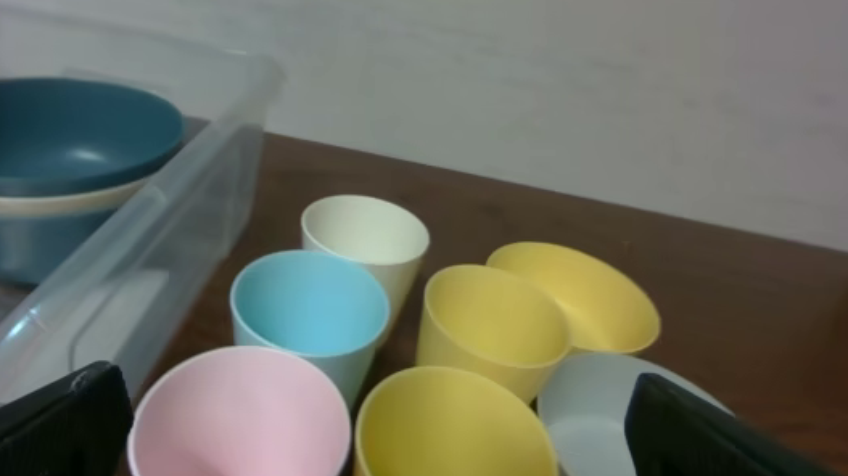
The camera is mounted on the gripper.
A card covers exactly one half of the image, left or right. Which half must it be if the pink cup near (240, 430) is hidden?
left

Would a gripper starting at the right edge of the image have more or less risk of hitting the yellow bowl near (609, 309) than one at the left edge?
more

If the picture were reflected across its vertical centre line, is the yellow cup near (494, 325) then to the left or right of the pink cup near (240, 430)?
left

